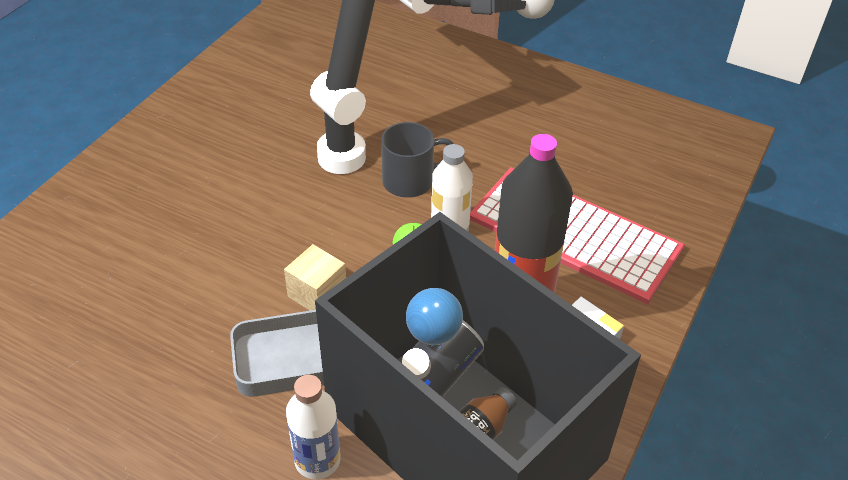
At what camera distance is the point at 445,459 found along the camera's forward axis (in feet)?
3.282

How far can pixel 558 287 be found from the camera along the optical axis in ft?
4.392

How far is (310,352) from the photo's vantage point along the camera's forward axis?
4.100ft

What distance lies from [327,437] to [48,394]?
40.0 cm

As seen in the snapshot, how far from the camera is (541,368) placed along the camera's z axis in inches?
44.54

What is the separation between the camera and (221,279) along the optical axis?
1.339m

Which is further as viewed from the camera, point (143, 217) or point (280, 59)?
point (280, 59)

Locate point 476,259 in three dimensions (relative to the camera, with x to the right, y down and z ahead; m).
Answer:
(0.063, 0.023, 1.109)

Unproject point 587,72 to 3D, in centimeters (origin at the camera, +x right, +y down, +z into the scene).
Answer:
(29.8, -30.6, 169.0)

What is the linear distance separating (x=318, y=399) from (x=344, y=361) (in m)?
0.056

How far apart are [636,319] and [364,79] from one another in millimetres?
677

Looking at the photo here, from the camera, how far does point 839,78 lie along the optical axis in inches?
107.38

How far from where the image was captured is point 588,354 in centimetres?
104.2

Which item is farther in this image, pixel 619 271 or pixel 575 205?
pixel 575 205

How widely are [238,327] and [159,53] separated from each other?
68.51 inches

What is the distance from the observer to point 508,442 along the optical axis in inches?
45.67

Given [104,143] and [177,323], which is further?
[104,143]
